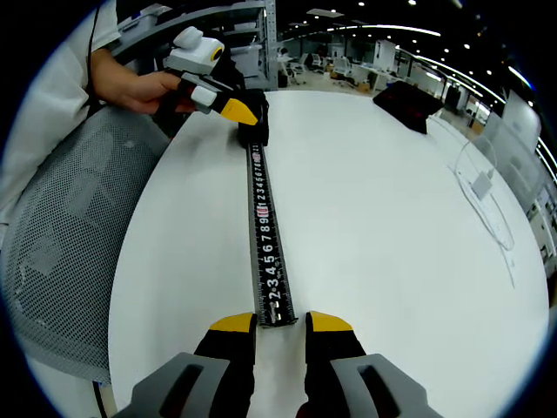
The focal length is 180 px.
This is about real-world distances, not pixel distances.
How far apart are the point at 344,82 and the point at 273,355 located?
4.88 m

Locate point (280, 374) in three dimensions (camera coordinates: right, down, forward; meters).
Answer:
(-0.001, 0.111, 0.098)

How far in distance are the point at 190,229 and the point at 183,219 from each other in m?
0.02

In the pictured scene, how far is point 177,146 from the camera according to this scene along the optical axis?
30.0 cm

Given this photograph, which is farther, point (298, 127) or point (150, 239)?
point (298, 127)

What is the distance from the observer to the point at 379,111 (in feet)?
1.30

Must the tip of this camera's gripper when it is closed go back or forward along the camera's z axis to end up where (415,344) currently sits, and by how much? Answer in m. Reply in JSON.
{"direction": "back", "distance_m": 0.026}

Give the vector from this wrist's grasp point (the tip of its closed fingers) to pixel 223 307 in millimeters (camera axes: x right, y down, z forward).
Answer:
(-50, 8, 4)

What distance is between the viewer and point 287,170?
0.739 ft

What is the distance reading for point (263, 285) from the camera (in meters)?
0.13

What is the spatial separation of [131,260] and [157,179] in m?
0.14

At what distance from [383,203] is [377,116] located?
12.94 inches

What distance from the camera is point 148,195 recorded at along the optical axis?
0.21 metres

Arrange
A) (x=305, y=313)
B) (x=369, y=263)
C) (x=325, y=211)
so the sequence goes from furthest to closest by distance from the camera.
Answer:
(x=325, y=211) → (x=369, y=263) → (x=305, y=313)

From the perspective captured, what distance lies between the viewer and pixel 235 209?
0.19 m

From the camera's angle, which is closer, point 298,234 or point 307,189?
point 298,234

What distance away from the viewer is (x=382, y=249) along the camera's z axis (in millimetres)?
157

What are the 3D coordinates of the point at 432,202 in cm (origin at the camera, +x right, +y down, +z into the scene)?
(21.1, -2.5, 19.1)

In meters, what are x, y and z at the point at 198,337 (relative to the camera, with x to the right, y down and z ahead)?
(-0.065, 0.092, 0.113)

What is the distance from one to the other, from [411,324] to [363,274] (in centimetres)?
6.9

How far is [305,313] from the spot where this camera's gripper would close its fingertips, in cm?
1.7

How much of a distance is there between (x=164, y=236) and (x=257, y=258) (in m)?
0.11

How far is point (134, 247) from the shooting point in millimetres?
159

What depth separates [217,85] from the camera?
0.22 metres

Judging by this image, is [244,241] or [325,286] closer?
[325,286]

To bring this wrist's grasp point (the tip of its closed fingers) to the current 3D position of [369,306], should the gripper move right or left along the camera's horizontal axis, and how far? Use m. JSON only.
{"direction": "right", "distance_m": 0.068}

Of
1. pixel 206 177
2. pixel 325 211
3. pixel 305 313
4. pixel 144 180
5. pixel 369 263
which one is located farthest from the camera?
pixel 144 180
